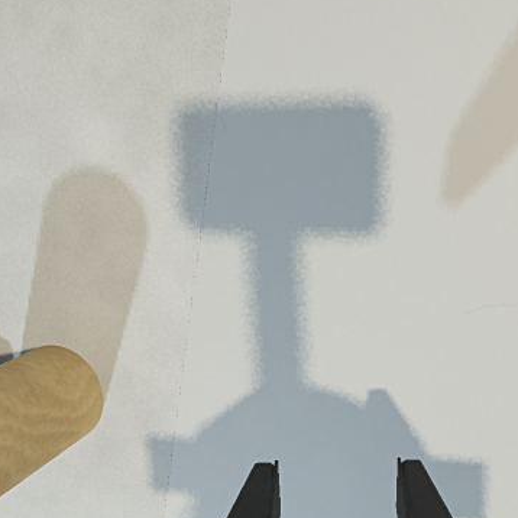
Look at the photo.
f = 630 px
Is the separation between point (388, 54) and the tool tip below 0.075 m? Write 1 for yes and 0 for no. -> 0
